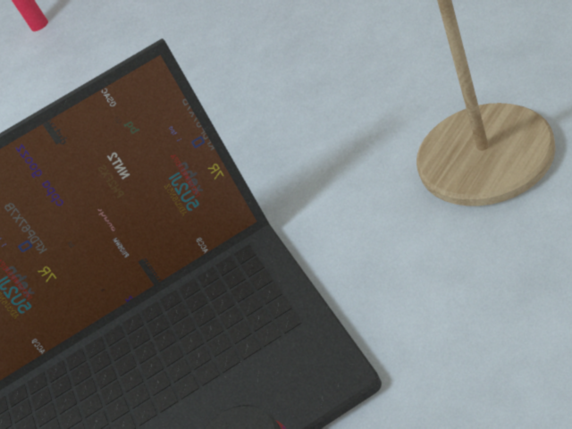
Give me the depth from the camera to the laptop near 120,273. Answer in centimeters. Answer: 73.1 centimeters.
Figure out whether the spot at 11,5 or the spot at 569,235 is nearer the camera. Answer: The spot at 569,235.
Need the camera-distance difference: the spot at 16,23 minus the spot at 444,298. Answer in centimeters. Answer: 62.6 centimeters.
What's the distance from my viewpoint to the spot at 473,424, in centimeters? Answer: 57.1 centimeters.
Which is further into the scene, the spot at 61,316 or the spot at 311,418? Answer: The spot at 61,316.
